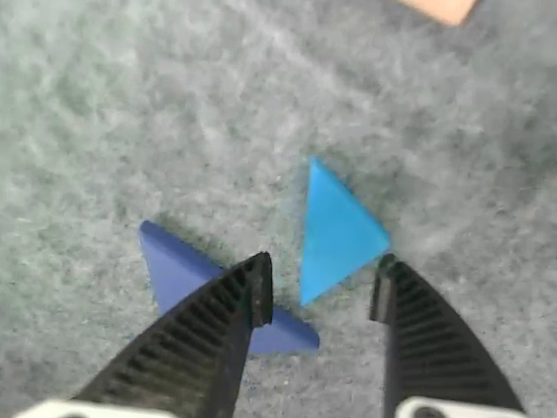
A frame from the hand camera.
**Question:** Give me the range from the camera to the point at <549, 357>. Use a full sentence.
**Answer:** The scene depth at the point at <549, 357> is 15.3 cm.

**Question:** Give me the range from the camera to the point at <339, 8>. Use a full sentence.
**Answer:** The scene depth at the point at <339, 8> is 10.9 cm.

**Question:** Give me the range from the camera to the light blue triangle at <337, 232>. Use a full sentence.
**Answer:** The scene depth at the light blue triangle at <337, 232> is 13.1 cm.

